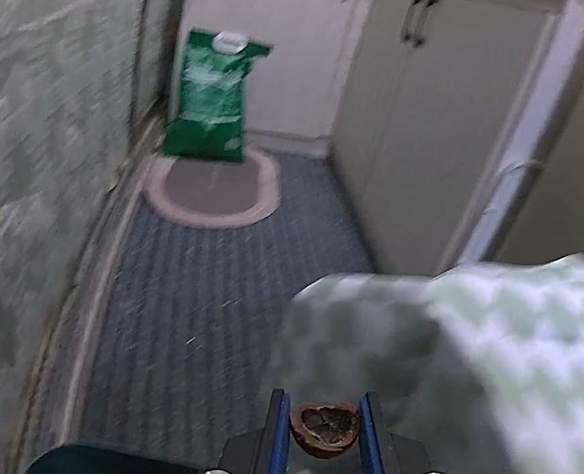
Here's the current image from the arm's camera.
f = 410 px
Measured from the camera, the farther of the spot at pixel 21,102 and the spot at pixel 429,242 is the spot at pixel 429,242.
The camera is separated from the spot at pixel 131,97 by 85 cm.
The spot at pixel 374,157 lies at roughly 106 cm from the camera.
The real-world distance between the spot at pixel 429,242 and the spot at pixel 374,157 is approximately 39 cm.
